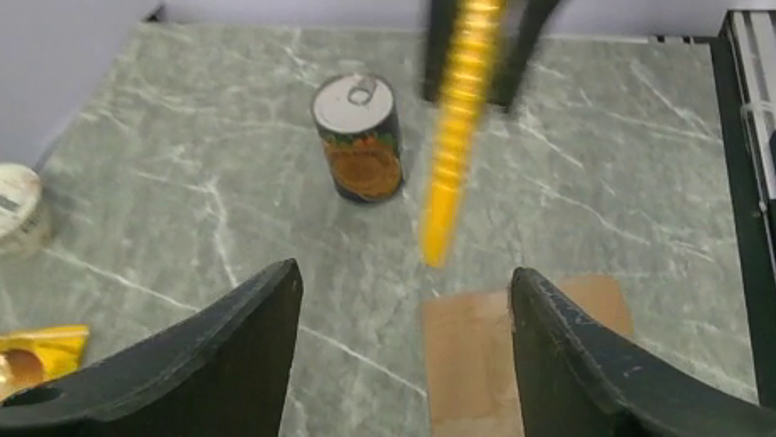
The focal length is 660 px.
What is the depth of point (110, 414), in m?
0.067
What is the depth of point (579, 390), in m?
0.082
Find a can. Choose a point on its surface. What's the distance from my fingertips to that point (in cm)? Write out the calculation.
Where the fingertips would meet: at (403, 282), depth ≈ 14.9 cm
Can: at (355, 113), depth ≈ 57.0 cm
Ahead = object depth - fingertip depth = 57.0 - 14.9 = 42.1 cm
Right of the fingertips ≈ -5.8 cm
Down from the fingertips ≈ -9.5 cm
Distance = sqrt(ahead^2 + right^2 + down^2) = sqrt(42.1^2 + (-5.8)^2 + (-9.5)^2) = 43.5 cm
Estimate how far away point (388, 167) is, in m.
0.607
